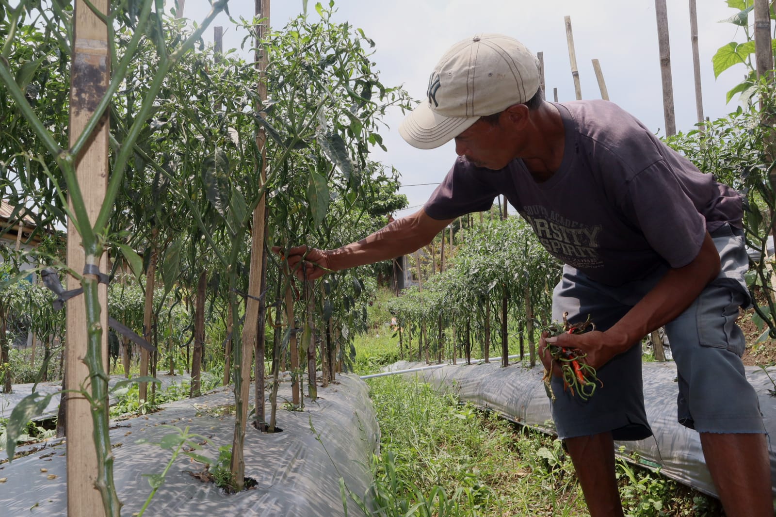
distance from camera to the point at x=191, y=86? Use a full sentence.
The distance between the lens and the point at x=191, y=86 is 1.52 metres.

Less than 3 metres from the camera: is that where the dark purple t-shirt is? True or false?
true

What's the z-distance of the farmer from the camera? Use a full sentence.
In this image, the depth of the farmer is roughly 1.54 metres.

Next: the bamboo stake located at x=148, y=313 or the beige baseball cap, which is closer to the camera? Use a full sentence.
Checking the bamboo stake located at x=148, y=313 against the beige baseball cap, the one with less depth is the beige baseball cap.

does the point at x=607, y=218 exceed 0.7 metres in distance from the camera
True or false?
true

